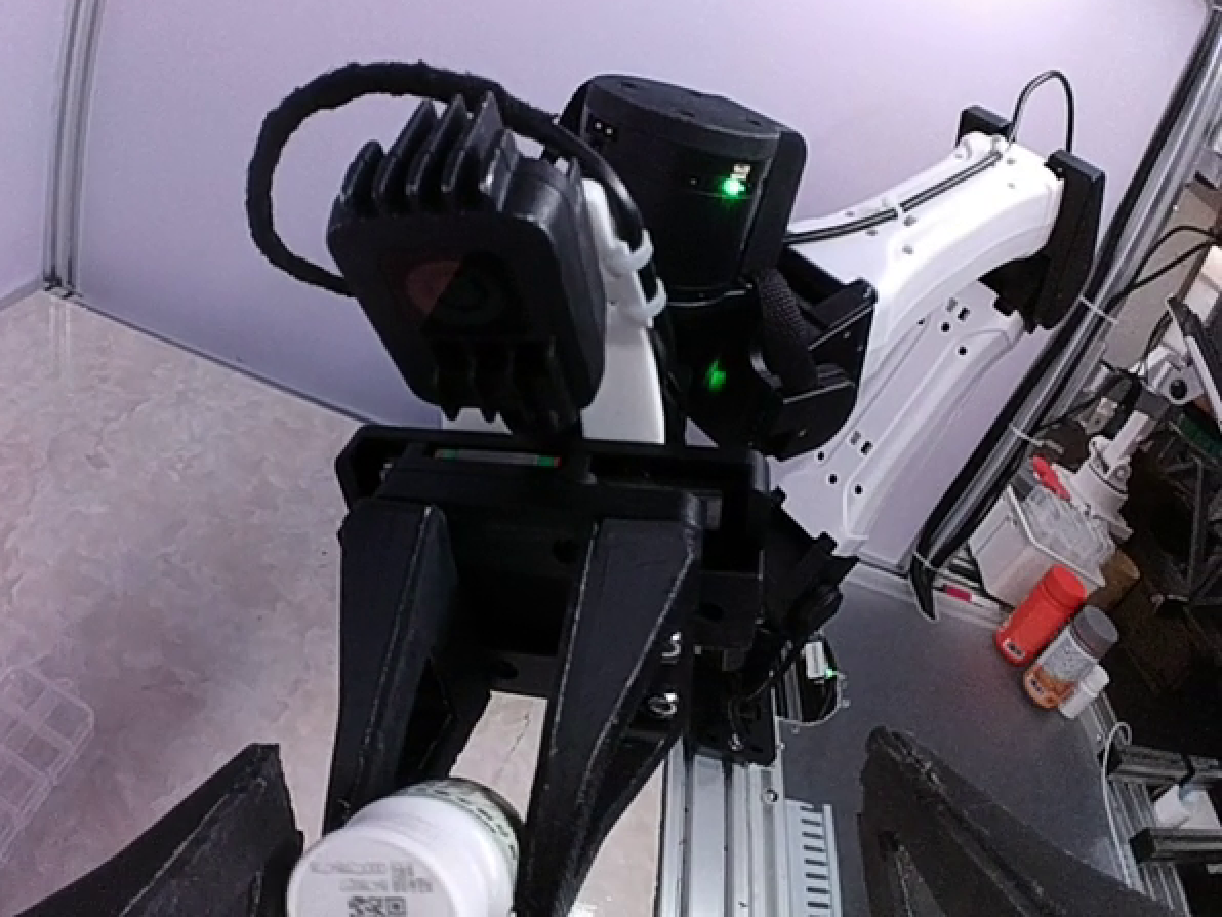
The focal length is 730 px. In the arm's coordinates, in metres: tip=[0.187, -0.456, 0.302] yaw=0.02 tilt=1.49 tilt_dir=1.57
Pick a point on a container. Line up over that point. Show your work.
Container: pixel (431, 850)
Going straight down, the gripper lands at: (553, 817)
Offset right in the picture ~ -0.019 m
Offset up in the picture ~ -0.015 m
Picture right, in the arm's axes = (cos(yaw), sin(yaw)) = (cos(0.02), sin(0.02)) = (1.000, 0.020)
Picture up, in the arm's axes = (-sin(yaw), cos(yaw)) = (-0.020, 1.000)
Move = offset right * picture right + offset up * picture up = -0.019 * (1.000, 0.020) + (-0.015) * (-0.020, 1.000) = (-0.019, -0.015) m
New position = tip + move = (0.187, -0.456) + (-0.019, -0.015) = (0.168, -0.471) m
Distance to move = sqrt((-0.019)**2 + (-0.015)**2) = 0.024 m
Lined up already (within 0.02 m)? 0.024 >= 0.02, so no
